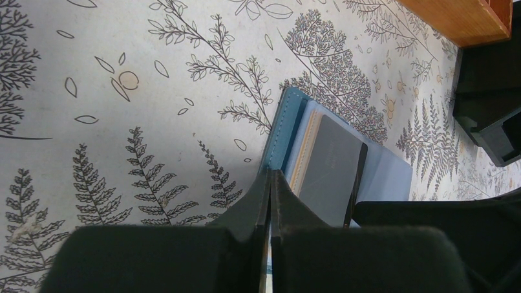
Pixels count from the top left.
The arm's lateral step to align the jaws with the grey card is four centimetres to the right.
